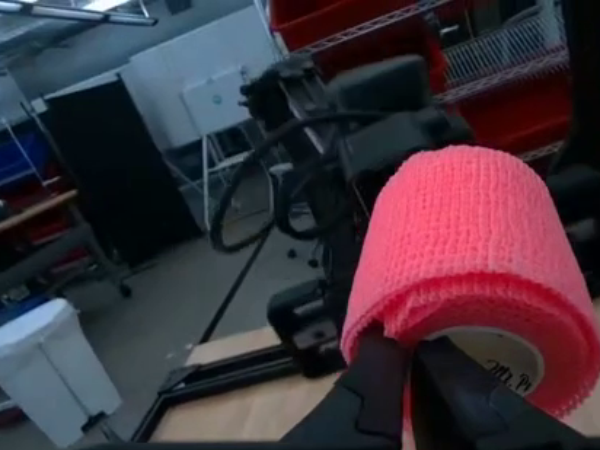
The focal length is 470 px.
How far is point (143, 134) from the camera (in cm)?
448.4
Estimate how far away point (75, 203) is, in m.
3.83
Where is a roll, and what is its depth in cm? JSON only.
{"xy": [468, 277], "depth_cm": 9.5}
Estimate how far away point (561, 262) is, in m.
0.11
